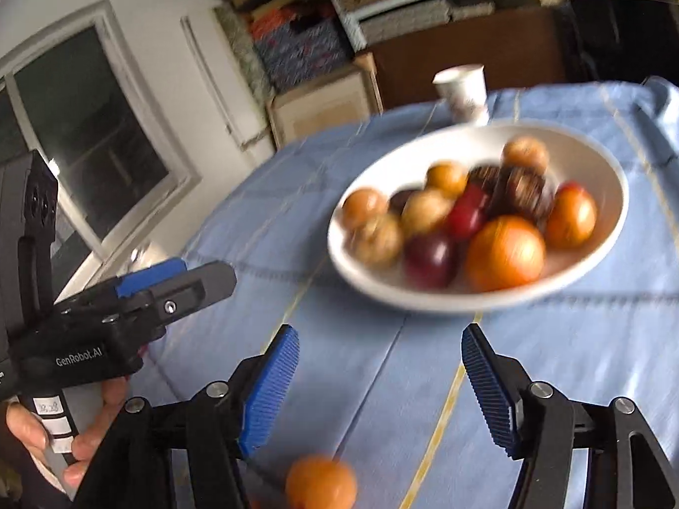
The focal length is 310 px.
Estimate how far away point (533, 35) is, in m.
0.829
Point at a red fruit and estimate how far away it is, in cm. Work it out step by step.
Pixel: (430, 254)
Endpoints: (431, 232), (431, 288)
Apparent size = 288 - 232 = 56 px
True size ≈ 3.5 cm
Distance = focal length * true size / apparent size = 310 * 3.5 / 56 = 19.4 cm
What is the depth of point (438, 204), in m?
0.219
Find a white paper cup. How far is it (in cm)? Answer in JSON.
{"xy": [460, 85], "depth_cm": 36.5}
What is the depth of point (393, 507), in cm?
11.9
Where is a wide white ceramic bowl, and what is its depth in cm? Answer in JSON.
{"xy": [579, 159], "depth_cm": 23.4}
